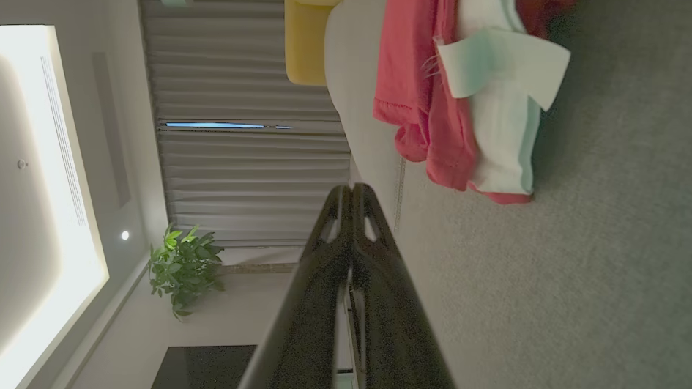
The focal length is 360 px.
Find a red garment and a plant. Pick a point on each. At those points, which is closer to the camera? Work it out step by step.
Red garment: pixel (417, 105), depth ≈ 23.6 cm
Plant: pixel (186, 261), depth ≈ 333.8 cm
Depths: 23.6 < 333.8
Closer: red garment
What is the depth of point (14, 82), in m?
2.29
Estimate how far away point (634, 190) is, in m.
0.14
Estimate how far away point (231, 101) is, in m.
3.67
